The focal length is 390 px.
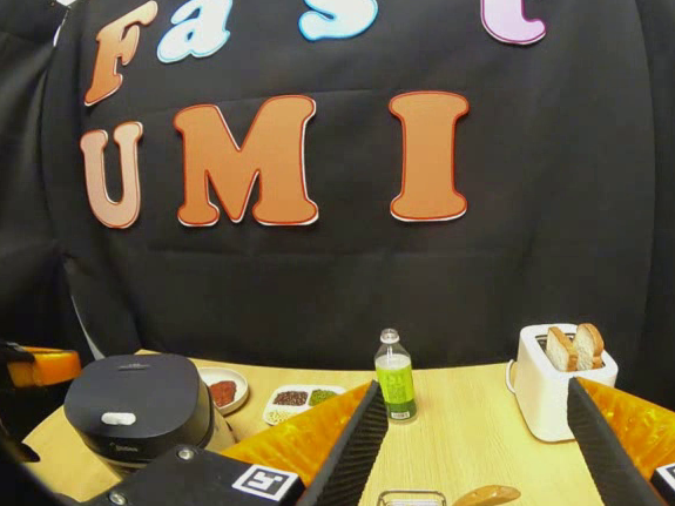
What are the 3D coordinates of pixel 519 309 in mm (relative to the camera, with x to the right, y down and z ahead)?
(411, 157, 787)

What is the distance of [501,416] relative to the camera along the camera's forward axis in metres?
0.583

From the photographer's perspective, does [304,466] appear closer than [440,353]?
Yes

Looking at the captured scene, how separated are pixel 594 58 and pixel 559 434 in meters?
0.915

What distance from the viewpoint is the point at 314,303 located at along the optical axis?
2.879 ft

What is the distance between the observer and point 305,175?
0.810 metres

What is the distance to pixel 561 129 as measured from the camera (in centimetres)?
67.4

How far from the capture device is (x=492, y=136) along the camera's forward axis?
71.2 centimetres

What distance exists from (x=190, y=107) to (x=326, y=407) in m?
0.911

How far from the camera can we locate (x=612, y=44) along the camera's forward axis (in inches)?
23.22

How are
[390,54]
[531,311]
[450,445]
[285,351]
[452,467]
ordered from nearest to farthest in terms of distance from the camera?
[452,467] → [450,445] → [390,54] → [531,311] → [285,351]

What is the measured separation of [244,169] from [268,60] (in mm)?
291

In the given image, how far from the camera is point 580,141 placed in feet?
2.197

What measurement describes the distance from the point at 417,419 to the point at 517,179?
601 mm

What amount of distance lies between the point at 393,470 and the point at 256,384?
0.437 meters

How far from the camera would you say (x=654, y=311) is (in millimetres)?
676

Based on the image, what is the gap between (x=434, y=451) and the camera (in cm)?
52.7

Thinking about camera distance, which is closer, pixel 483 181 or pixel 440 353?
pixel 483 181

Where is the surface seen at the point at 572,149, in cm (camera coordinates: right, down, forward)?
(50.7, -26.1, 67.9)

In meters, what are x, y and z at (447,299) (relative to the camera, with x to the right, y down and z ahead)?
(0.244, 0.123, 0.815)

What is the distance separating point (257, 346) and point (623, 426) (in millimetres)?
932

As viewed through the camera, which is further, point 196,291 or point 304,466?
point 196,291

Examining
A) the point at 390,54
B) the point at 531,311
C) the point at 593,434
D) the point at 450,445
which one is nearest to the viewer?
the point at 593,434
